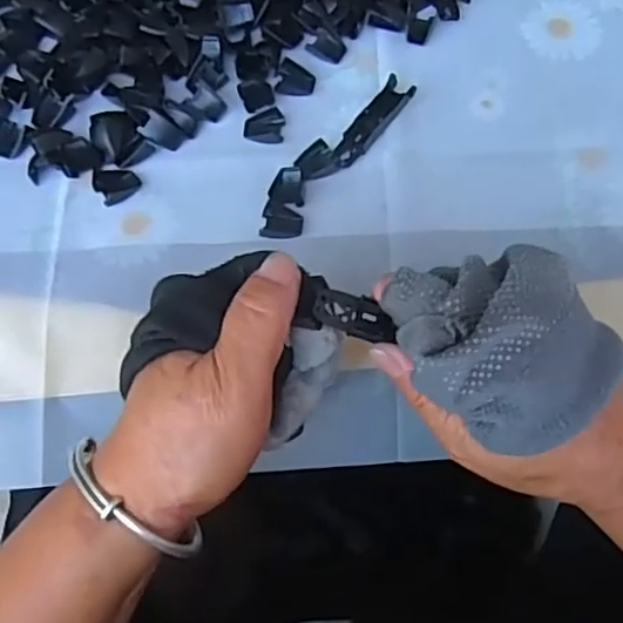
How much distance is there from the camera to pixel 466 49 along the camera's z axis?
1.425 ft

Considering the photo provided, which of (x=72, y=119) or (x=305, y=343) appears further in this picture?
(x=72, y=119)

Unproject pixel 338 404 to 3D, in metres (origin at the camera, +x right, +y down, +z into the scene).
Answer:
(0.015, 0.049, 0.372)

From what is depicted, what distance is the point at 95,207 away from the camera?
40.8cm

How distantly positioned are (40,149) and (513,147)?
272mm

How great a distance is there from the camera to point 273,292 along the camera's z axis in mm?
265

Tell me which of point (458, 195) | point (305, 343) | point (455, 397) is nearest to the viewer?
point (455, 397)

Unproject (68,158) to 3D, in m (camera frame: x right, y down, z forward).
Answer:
(-0.136, -0.086, 0.414)

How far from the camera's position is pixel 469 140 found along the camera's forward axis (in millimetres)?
413

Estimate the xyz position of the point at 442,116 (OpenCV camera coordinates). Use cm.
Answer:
(8.0, -11.8, 41.8)

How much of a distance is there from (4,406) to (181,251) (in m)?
0.118

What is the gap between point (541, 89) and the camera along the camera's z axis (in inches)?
16.63

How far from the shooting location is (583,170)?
40.1 cm

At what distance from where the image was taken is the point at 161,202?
16.00 inches

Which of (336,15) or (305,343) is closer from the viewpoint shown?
(305,343)

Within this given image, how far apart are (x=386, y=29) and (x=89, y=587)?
352mm

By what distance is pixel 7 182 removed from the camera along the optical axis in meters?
0.418

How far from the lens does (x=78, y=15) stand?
448mm

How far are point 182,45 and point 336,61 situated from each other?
3.62 inches

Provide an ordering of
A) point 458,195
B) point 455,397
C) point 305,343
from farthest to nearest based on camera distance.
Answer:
point 458,195, point 305,343, point 455,397

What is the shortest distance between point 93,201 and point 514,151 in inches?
9.63

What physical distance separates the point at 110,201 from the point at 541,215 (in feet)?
0.800
